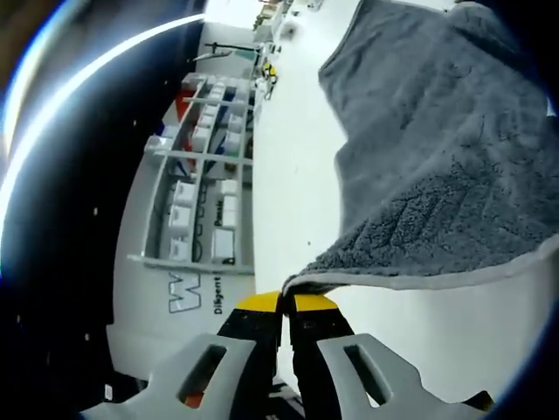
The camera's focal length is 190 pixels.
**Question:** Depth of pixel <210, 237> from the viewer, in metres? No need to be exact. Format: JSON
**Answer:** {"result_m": 2.5}

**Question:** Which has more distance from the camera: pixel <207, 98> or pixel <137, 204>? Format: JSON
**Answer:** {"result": "pixel <207, 98>"}

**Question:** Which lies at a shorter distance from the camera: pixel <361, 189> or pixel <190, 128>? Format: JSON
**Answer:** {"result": "pixel <361, 189>"}

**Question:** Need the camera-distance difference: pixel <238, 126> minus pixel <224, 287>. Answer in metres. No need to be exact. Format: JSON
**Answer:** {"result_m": 0.8}

